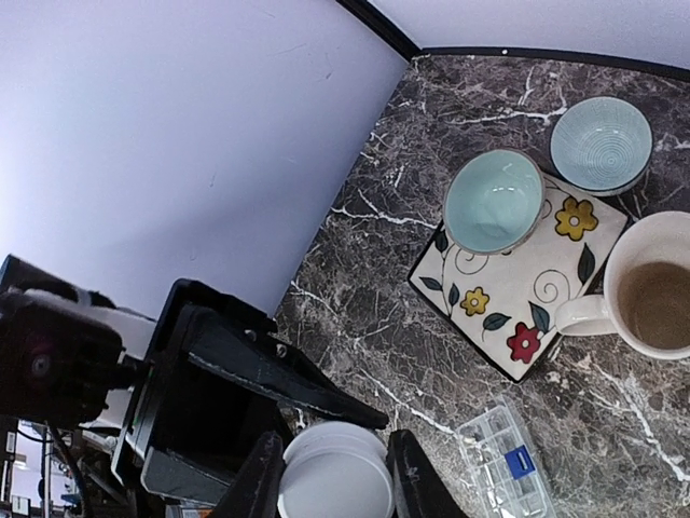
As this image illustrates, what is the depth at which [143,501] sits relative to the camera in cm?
209.2

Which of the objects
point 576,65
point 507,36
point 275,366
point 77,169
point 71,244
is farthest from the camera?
point 71,244

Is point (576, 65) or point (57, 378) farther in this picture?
point (576, 65)

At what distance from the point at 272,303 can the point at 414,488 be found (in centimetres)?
72.8

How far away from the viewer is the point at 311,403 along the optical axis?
0.12 m

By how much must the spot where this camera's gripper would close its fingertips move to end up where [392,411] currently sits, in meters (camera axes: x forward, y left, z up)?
(0.355, -0.075, -0.144)

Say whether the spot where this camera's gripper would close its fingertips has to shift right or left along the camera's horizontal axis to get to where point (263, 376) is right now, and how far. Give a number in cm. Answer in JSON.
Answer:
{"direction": "left", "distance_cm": 2.5}

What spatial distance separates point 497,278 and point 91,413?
0.40 meters

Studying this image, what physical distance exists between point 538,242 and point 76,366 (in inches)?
16.05

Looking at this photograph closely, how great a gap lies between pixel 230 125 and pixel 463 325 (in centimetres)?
48.5

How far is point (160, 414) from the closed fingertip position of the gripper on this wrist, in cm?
7.5

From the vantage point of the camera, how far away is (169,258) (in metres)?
0.63

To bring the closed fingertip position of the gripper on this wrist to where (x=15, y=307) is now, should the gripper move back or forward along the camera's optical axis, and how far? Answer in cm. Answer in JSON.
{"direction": "back", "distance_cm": 2.2}

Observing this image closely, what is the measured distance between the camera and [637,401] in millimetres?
241

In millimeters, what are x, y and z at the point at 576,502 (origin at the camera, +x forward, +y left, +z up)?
(246, -229, -230)

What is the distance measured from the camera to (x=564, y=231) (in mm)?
341

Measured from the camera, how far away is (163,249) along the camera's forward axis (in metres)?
0.62

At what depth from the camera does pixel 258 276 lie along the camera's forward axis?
28.78 inches

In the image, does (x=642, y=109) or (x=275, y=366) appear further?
(x=642, y=109)

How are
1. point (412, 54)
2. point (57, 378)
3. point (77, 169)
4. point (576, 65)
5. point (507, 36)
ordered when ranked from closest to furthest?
1. point (57, 378)
2. point (576, 65)
3. point (507, 36)
4. point (77, 169)
5. point (412, 54)

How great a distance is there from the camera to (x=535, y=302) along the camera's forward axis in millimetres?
345

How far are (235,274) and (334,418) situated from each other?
623 mm

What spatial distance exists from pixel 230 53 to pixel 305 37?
0.14m

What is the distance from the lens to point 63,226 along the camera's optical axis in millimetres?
509

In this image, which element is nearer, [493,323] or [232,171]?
[493,323]

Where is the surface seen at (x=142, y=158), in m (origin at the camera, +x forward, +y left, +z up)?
(0.539, 0.317, 0.168)

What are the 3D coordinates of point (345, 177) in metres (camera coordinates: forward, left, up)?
(0.739, -0.021, 0.167)
